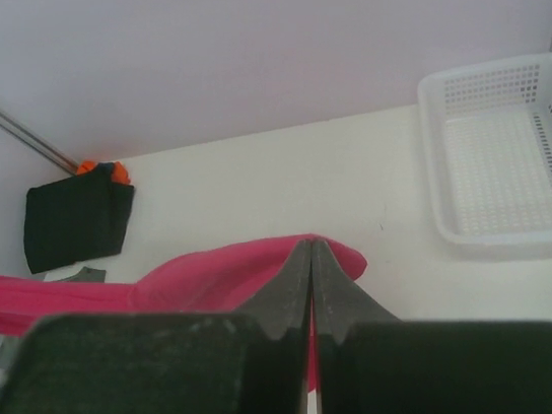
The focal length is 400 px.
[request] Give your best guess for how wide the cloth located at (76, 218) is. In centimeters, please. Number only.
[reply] 25.7
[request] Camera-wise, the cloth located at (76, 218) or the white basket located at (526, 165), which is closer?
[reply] white basket
